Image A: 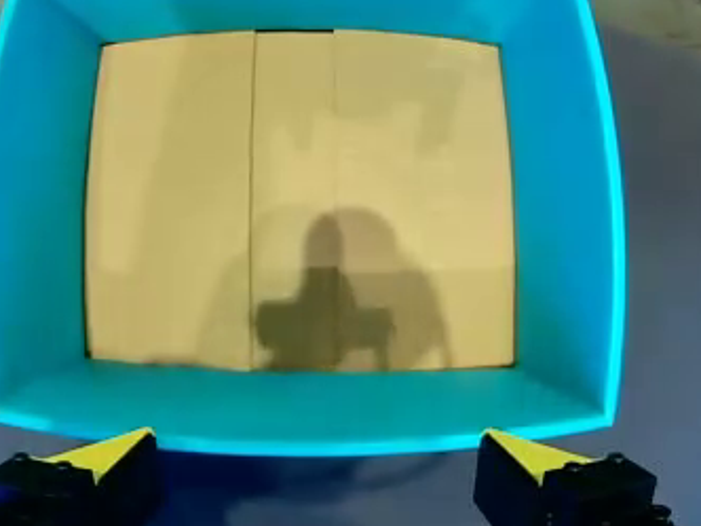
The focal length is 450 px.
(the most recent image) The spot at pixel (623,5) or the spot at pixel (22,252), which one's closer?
the spot at pixel (22,252)
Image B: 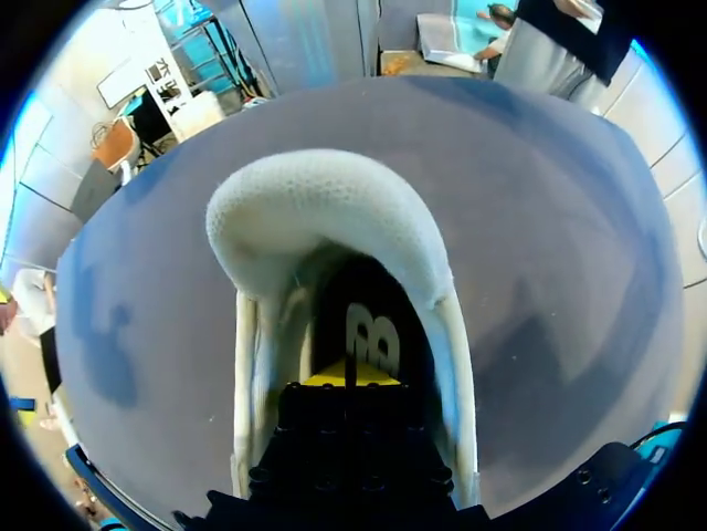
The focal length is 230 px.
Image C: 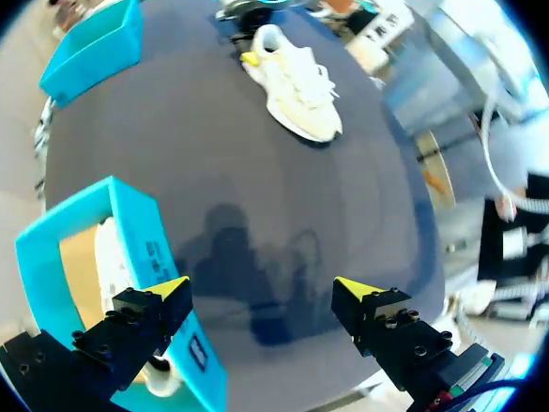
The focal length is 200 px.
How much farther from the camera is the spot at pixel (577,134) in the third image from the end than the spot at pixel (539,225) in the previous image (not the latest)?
101 millimetres
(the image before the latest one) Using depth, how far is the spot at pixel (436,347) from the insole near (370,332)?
51 millimetres
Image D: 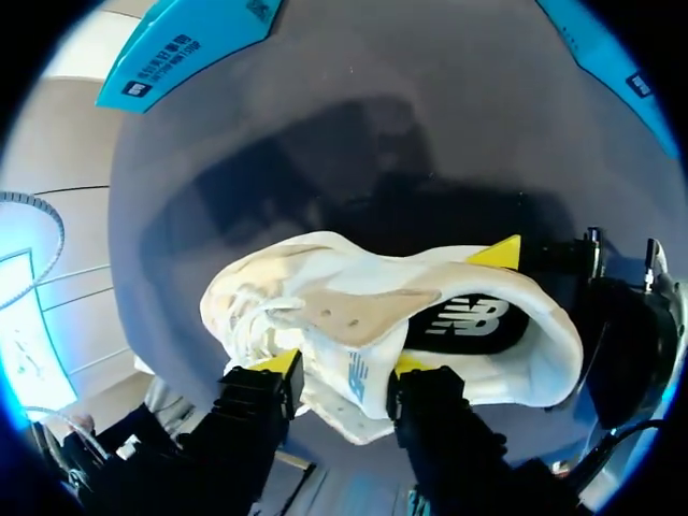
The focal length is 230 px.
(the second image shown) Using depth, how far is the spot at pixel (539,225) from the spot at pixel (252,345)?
209 millimetres
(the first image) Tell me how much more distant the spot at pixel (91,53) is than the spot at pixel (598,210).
81 millimetres
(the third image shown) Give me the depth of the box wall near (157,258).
233 millimetres
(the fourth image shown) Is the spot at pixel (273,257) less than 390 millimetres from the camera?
yes
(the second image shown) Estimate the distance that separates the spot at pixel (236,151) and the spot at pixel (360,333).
207 millimetres
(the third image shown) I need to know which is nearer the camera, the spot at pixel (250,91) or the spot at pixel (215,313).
the spot at pixel (215,313)
